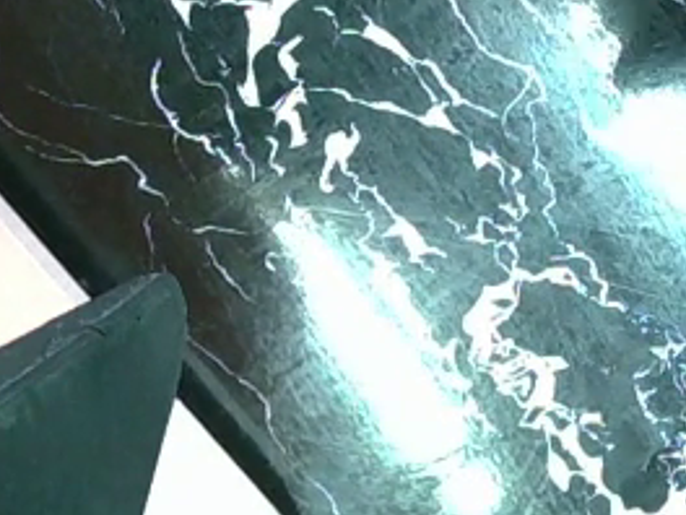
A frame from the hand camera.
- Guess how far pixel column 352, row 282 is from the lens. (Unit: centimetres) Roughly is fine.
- I'd say 35 centimetres.
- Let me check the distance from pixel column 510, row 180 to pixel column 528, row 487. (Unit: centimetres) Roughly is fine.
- Close to 12 centimetres.
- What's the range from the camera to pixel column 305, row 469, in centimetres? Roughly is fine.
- Depth: 37 centimetres.
